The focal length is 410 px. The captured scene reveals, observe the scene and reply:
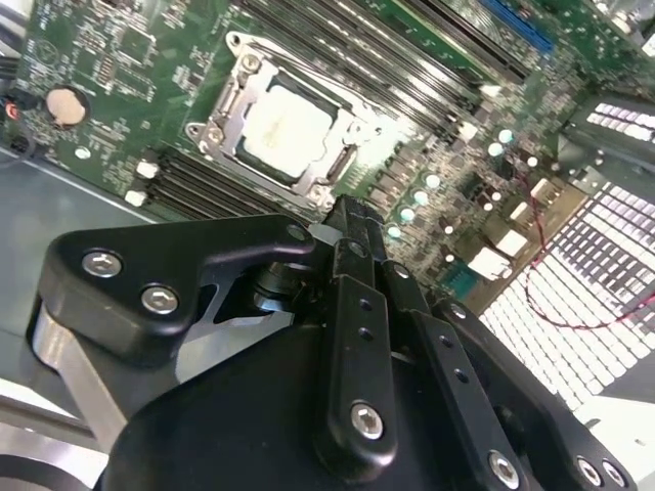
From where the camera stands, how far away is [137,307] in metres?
0.066

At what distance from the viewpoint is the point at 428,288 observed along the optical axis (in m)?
0.298

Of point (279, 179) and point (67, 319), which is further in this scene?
point (279, 179)

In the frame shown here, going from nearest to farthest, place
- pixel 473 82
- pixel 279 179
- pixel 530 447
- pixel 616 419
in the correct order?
1. pixel 530 447
2. pixel 616 419
3. pixel 473 82
4. pixel 279 179

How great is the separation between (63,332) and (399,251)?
234 millimetres

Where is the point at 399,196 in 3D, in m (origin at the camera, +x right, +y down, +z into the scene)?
(0.048, -0.030, 0.263)

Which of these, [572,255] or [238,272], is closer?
[238,272]

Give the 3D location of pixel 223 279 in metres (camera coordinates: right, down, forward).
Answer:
(-0.023, 0.008, 0.092)

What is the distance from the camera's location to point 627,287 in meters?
0.186

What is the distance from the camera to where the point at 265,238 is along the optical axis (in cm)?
10.2

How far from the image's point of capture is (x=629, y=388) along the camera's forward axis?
0.165 metres

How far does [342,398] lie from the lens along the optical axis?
6.4 cm

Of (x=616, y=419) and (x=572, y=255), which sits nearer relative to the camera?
(x=616, y=419)

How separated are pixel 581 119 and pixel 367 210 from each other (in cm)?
16.3

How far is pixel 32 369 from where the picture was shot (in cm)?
7.8

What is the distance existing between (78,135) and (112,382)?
0.224 metres

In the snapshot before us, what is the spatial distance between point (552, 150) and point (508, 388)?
0.673 feet

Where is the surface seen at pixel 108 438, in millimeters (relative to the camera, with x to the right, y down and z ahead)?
(-34, 31, 64)

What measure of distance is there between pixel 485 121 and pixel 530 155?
36mm

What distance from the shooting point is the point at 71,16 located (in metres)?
0.210

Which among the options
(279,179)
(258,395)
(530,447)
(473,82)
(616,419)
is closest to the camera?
(258,395)

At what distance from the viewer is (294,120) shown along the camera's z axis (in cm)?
23.0

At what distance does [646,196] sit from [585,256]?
0.039 meters
